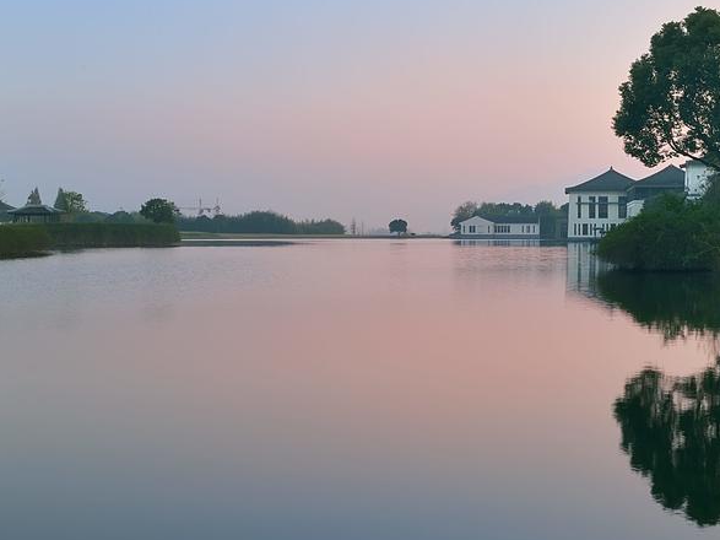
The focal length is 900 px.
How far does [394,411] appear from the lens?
38.9ft

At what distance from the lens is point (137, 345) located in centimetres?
1848

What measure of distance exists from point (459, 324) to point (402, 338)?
289cm

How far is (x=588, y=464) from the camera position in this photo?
8964 mm

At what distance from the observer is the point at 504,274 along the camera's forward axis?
44625 millimetres

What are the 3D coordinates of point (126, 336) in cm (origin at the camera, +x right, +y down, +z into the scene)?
(-470, 135, 1985)

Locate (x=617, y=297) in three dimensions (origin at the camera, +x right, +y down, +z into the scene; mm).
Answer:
(8713, 956, 29765)

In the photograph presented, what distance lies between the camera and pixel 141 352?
57.4ft

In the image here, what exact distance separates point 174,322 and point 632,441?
14922 mm

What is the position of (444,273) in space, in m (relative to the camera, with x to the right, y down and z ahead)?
(4.39, 0.15, 46.11)

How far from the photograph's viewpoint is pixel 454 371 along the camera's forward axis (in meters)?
15.0

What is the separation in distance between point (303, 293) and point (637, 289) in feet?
41.7

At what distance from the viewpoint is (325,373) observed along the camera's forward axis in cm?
1507

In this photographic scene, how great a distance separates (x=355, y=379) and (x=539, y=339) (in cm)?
580

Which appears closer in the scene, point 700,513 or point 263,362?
point 700,513

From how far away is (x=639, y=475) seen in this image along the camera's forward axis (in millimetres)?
8458

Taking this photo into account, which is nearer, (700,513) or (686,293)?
(700,513)

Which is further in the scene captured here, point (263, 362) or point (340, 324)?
point (340, 324)

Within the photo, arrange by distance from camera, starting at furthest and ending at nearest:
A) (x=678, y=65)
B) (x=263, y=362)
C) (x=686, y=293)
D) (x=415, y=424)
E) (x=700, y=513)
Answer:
(x=678, y=65) → (x=686, y=293) → (x=263, y=362) → (x=415, y=424) → (x=700, y=513)

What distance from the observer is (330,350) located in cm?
1778

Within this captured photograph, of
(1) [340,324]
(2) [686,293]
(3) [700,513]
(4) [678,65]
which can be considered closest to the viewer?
(3) [700,513]

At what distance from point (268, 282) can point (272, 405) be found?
84.7ft

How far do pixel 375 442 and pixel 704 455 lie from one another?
11.7ft
